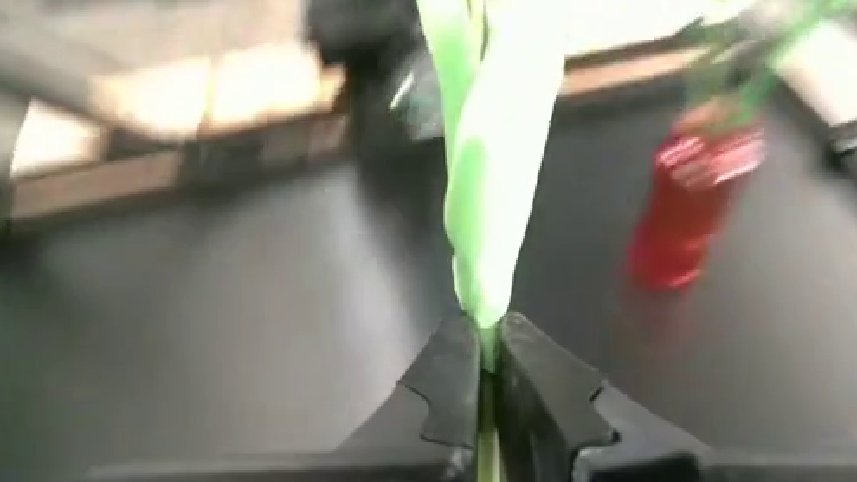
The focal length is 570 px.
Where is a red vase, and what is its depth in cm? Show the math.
Location: (707, 155)
Edge pixels: (654, 178), (725, 217)
Apparent span = sqrt((725 - 654)^2 + (217 - 178)^2) = 81 px
Physical span: about 4.9 cm
Depth = focal length * physical span / apparent span = 570 * 4.9 / 81 = 34.5 cm
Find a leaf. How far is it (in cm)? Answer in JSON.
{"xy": [492, 104], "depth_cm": 10.0}
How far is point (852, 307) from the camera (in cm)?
38.1
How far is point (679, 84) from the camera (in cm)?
52.6
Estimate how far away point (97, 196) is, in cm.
48.8
